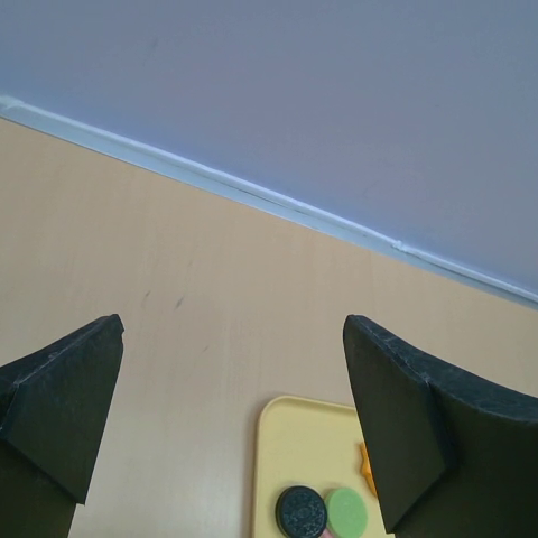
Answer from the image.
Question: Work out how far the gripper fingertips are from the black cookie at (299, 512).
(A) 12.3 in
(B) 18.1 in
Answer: A

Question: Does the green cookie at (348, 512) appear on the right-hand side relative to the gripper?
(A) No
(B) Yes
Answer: B

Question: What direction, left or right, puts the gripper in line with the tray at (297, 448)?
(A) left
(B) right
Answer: B

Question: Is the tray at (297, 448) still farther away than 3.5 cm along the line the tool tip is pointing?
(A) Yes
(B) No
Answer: A

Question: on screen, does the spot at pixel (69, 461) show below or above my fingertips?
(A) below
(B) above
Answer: A

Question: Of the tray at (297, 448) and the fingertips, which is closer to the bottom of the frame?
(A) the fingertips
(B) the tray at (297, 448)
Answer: B

